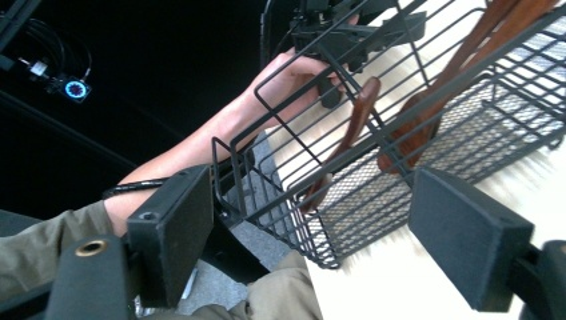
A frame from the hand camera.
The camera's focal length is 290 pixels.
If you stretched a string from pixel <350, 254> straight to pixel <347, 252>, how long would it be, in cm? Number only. 0.3
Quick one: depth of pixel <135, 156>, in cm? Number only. 116.5
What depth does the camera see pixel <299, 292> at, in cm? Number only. 36.1
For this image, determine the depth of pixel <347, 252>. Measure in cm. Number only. 22.8
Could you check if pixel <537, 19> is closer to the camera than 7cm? no
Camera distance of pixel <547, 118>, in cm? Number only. 22.4
